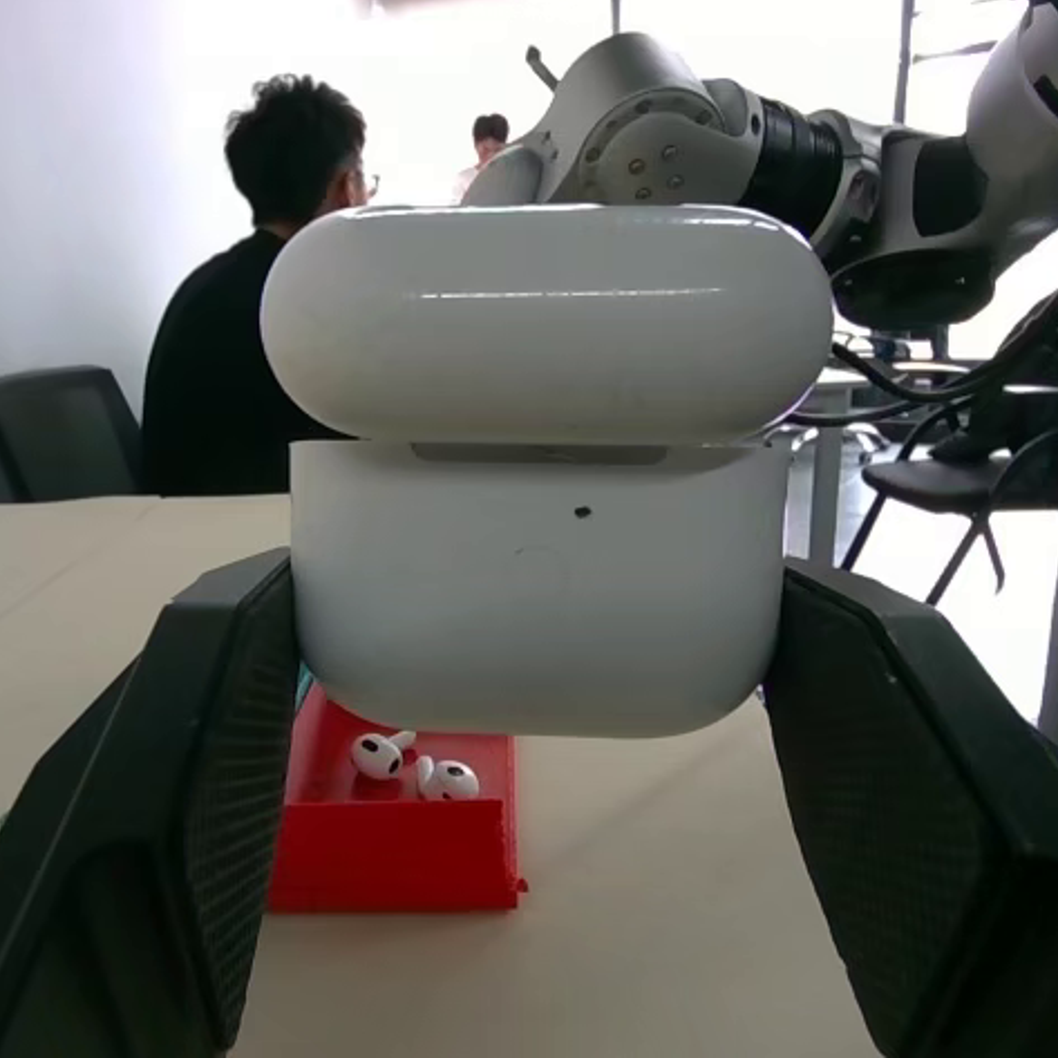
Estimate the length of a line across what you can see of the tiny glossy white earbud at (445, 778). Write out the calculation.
Real size ≈ 2.1 cm
Opposite edges: (417, 778), (475, 778)
Size in the image = 475 - 417 = 58 px
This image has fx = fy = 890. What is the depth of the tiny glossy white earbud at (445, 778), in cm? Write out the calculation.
Depth = focal length × real size / size in the image = 890 × 2.1 / 58 = 32.2 cm
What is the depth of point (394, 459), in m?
0.088
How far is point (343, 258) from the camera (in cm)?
8.1
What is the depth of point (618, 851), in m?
0.295
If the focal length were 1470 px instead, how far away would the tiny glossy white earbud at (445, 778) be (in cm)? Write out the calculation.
Depth = focal length × real size / size in the image = 1470 × 2.1 / 58 = 53.2 cm
